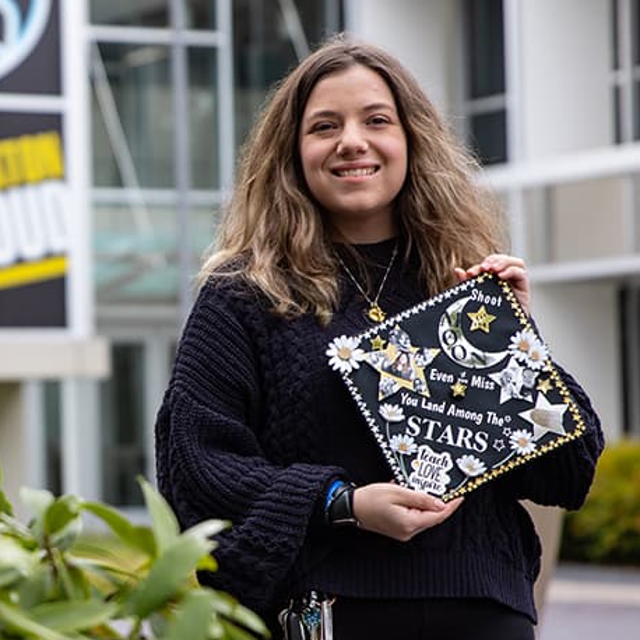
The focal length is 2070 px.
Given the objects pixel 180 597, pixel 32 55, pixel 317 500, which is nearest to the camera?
pixel 180 597

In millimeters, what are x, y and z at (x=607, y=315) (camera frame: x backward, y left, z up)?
(-25102, -3489, 59)

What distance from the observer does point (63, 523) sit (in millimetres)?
2123

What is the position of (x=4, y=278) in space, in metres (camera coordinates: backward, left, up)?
(-19.27, 2.94, 0.38)

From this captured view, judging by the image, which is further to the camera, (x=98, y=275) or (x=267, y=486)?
(x=98, y=275)

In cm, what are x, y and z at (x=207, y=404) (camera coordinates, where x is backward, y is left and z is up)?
(-307, 17, -13)

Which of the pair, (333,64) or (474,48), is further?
(474,48)

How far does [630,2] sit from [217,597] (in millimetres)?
23780

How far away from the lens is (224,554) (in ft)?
9.83

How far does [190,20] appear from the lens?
2752 centimetres

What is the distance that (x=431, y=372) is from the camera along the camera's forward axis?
3110 millimetres

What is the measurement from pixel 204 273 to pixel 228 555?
477mm

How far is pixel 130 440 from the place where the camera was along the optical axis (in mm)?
27893

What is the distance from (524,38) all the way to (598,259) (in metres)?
2.96

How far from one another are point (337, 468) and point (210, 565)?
40.3 inches

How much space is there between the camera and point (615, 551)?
19.1m

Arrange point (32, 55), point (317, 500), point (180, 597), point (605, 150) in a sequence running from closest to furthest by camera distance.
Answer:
point (180, 597), point (317, 500), point (32, 55), point (605, 150)

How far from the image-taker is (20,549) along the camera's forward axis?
6.67 feet

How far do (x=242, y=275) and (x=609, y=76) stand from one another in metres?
22.6

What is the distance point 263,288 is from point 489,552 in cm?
53

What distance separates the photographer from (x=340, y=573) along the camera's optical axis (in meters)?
3.05

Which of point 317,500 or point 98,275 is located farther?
point 98,275

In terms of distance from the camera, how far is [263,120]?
336 cm
